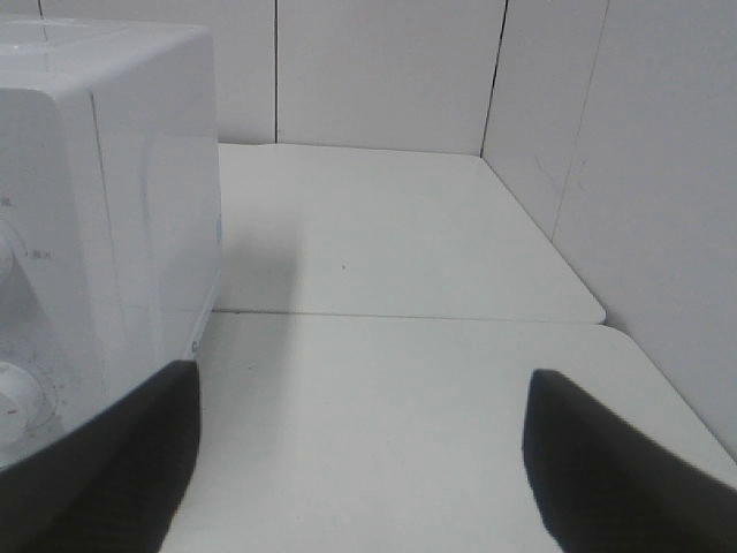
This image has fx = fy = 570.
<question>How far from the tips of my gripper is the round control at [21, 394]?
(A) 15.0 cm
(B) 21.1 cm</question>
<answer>(B)</answer>
